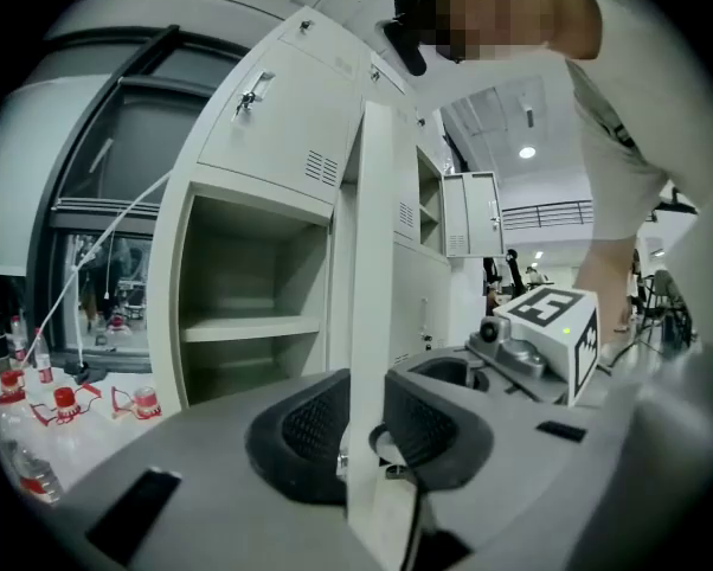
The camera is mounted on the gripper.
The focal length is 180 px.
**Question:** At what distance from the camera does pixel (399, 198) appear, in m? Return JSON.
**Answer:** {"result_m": 0.482}

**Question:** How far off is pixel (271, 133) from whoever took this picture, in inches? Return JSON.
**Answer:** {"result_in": 9.4}

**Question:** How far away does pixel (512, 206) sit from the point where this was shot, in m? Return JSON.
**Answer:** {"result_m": 4.665}

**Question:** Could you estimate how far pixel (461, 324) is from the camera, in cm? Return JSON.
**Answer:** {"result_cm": 73.3}

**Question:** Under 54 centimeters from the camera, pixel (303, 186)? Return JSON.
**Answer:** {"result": true}

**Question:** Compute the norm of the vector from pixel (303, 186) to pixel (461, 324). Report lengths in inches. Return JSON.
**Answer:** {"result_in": 31.7}

